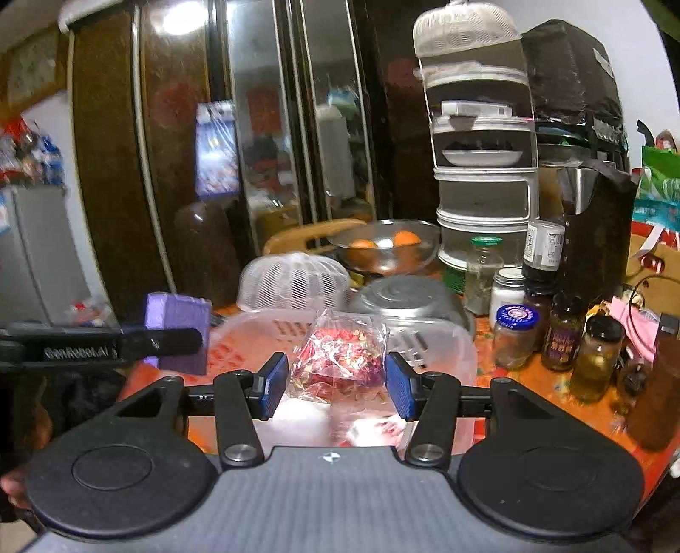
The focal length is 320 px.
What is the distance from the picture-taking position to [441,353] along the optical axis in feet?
1.05

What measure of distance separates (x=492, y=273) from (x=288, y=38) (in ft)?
3.94

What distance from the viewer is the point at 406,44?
111.3cm

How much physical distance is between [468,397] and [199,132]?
1239 millimetres

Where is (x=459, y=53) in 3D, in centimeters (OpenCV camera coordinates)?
(23.2, -43.5, 44.6)

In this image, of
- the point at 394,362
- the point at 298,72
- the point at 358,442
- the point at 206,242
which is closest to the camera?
the point at 394,362

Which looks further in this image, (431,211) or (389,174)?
(431,211)

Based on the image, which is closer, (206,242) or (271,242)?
(206,242)

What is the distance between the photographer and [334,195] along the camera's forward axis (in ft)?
4.29

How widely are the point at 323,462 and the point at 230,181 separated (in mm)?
1155

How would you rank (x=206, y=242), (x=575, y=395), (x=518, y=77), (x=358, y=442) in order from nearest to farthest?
(x=358, y=442) → (x=575, y=395) → (x=518, y=77) → (x=206, y=242)

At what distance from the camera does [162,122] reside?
0.97m

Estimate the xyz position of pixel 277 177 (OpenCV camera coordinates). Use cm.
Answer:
(-23.8, -42.7, 120.4)

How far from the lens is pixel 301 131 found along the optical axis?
117.1 cm

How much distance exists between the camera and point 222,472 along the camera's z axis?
5.2 centimetres

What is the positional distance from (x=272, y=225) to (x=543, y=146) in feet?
3.45

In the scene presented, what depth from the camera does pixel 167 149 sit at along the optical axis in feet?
3.33

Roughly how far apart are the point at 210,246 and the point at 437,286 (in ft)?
1.70

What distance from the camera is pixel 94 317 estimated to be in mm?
1066

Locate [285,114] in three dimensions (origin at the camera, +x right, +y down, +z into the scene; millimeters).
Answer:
(-204, -681, 1129)

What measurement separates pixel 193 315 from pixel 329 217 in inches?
45.98

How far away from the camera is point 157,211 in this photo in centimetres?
108.1

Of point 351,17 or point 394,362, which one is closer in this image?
point 394,362
